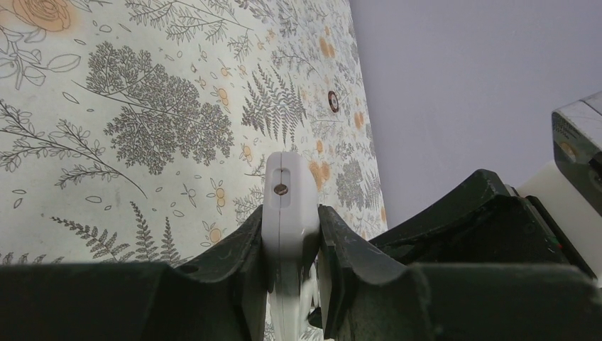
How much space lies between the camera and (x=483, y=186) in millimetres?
161

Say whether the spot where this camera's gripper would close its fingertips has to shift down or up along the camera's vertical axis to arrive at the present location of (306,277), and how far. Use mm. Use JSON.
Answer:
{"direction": "down", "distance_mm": 23}

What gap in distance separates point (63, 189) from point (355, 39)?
746 mm

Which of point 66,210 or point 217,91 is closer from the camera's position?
point 66,210

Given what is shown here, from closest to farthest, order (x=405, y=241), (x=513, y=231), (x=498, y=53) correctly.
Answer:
(x=513, y=231), (x=405, y=241), (x=498, y=53)

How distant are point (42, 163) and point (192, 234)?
0.346 feet

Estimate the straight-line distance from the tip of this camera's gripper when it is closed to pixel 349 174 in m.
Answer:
0.436

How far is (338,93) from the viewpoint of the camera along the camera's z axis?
1.925 ft

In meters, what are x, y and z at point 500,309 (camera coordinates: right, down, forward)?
(0.021, 0.014, 0.032)

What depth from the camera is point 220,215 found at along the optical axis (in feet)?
0.861

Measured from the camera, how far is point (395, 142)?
773mm

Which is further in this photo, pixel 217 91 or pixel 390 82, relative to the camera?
pixel 390 82

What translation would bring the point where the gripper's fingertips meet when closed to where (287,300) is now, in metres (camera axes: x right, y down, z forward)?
(-0.004, 0.032, -0.028)

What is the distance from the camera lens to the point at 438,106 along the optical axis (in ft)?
2.373

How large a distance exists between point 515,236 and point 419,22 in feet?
2.391

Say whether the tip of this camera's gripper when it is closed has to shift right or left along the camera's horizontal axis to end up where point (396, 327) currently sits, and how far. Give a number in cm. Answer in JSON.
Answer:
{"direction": "right", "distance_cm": 1.6}

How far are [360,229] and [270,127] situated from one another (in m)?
0.314

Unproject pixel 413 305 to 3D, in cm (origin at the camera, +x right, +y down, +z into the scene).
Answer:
(1.4, 1.7, 3.9)

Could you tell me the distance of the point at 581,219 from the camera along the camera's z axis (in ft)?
0.449

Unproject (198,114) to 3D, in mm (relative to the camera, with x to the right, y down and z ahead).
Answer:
(-88, -50, 258)

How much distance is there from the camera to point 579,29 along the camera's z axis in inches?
23.55

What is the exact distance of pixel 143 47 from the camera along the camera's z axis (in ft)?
0.722

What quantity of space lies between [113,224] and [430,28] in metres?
0.781

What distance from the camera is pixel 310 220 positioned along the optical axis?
0.111m

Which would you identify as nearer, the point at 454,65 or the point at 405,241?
the point at 405,241

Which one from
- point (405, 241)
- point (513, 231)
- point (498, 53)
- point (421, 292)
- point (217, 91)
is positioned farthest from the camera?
point (498, 53)

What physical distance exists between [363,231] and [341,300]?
533mm
